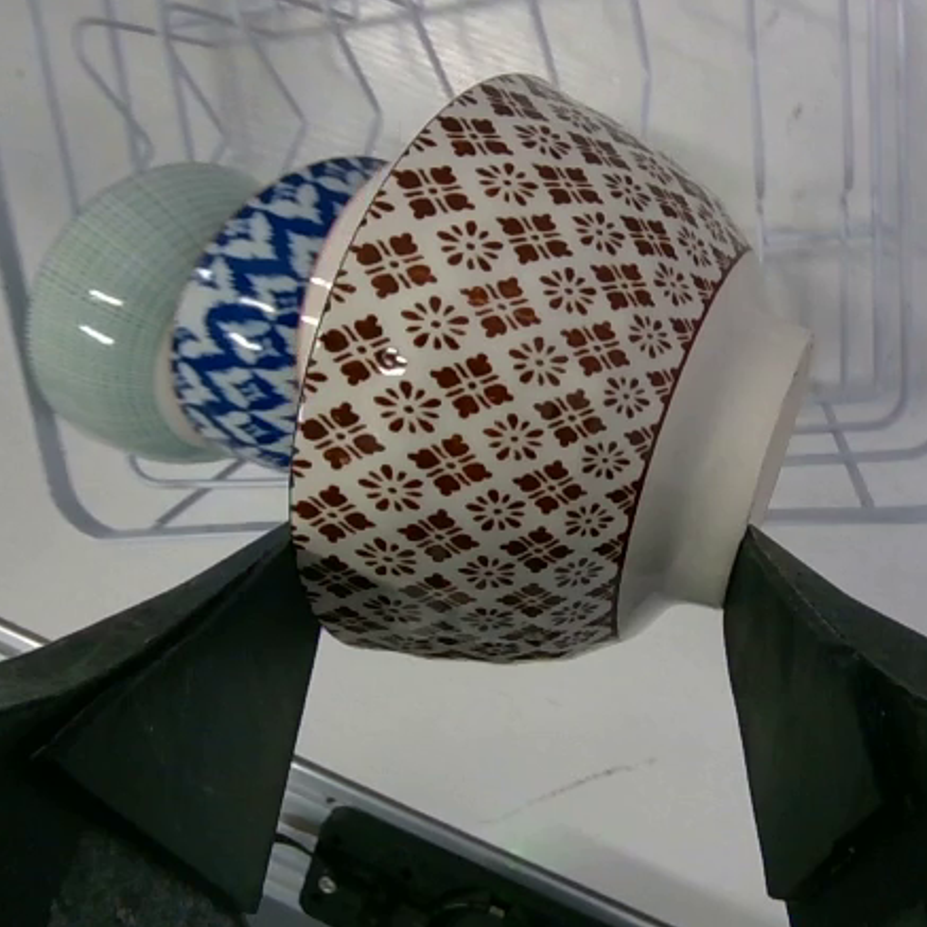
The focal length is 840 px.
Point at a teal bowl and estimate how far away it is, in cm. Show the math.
Pixel: (117, 268)
Edges: (119, 449), (152, 168)
Apparent size = √((152 − 119)² + (449 − 168)²) = 283 px
Physical size ≈ 9.4 cm
Distance from the camera = focal length × physical size ÷ apparent size = 840 × 9.4 ÷ 283 = 27.9 cm
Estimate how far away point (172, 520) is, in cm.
41.8
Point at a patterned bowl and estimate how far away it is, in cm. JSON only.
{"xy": [537, 448], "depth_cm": 11.7}
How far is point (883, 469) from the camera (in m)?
0.34
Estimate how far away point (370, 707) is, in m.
0.42
